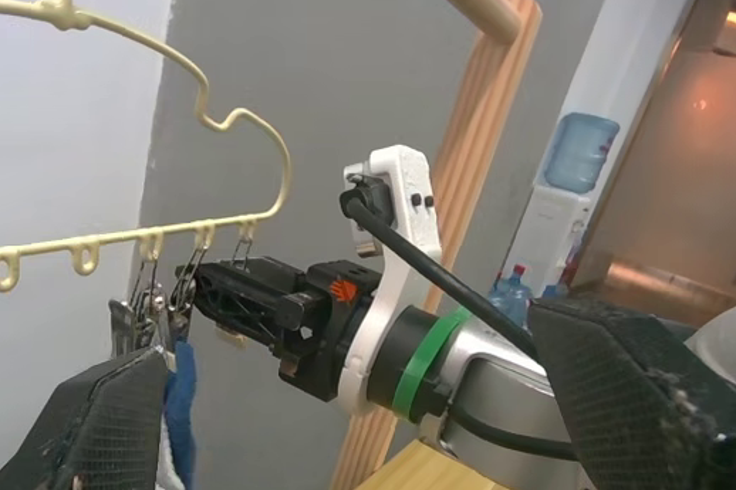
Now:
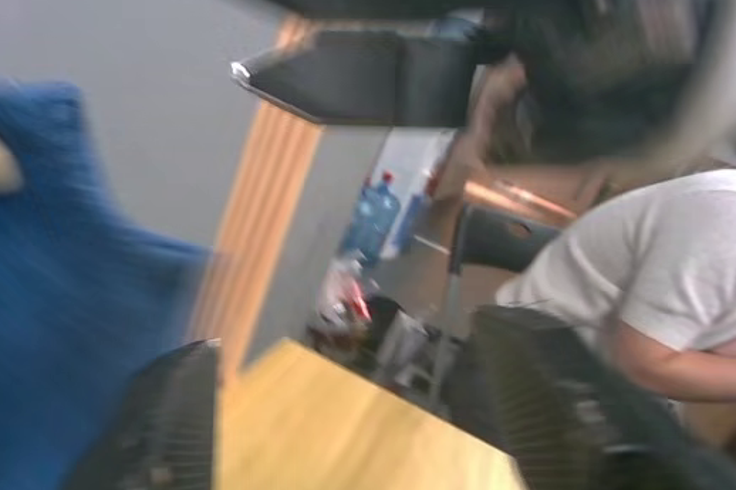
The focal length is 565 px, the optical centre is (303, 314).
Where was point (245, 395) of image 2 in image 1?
[387, 481]
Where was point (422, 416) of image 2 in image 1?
out of view
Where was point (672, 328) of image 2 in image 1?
out of view
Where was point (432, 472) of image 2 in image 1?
out of view
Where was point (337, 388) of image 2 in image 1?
[462, 478]
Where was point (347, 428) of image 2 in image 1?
out of view
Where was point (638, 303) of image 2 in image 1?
out of view
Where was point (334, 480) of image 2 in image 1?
out of view
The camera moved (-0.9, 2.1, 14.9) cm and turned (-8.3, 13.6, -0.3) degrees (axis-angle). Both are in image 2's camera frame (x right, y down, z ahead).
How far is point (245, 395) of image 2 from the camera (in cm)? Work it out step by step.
Match in image 1: (387, 481)
Lens distortion: small
Corrected for the turn = (387, 481) rotated by (8.3, -13.6, 0.3) degrees = (251, 394)
Shift in x = 251 - 245 = 6 px, too small to triangulate
Estimated depth ≈ 42.6 cm
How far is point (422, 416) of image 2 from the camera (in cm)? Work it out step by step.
Match in image 1: out of view, so can't triangulate
Estimated depth ≈ 48.4 cm
